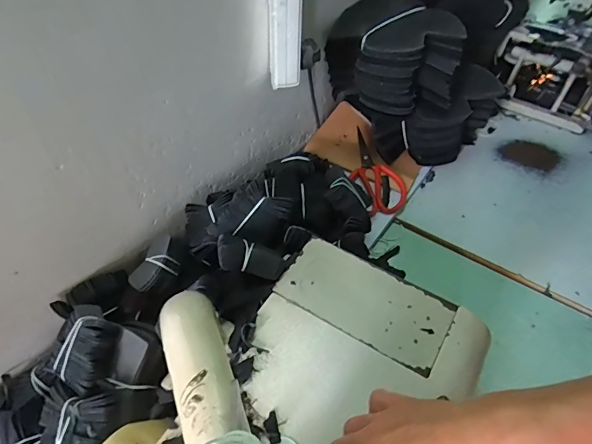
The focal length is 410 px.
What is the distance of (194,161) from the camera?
1.754ft

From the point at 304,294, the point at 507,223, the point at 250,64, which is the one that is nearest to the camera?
the point at 304,294

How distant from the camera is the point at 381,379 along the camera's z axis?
0.378 meters

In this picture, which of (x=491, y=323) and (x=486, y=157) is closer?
(x=491, y=323)

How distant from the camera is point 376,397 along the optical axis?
0.326 meters

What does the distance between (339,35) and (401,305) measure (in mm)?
438

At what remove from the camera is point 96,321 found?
1.301 feet

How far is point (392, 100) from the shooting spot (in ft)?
2.088

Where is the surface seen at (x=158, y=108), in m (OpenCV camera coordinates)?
(-0.150, -0.124, 0.443)

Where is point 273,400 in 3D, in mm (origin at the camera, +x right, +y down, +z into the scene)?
(-21, 162, 370)

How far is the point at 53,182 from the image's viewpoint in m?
0.382

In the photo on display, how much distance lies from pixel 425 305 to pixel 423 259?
0.696 feet

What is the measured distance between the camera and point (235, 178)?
627mm

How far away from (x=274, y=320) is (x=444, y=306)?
177mm

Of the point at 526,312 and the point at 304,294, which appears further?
the point at 526,312

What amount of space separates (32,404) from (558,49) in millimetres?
967

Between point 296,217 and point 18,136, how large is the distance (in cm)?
33.5

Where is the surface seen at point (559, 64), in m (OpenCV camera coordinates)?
(0.497, -0.296, 0.766)

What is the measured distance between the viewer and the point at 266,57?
0.547 metres

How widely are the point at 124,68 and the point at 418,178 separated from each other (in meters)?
0.512

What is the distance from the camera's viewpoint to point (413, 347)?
0.398 metres

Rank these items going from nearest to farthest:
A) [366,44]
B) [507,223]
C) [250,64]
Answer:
[250,64] < [366,44] < [507,223]

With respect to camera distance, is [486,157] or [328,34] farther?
[486,157]
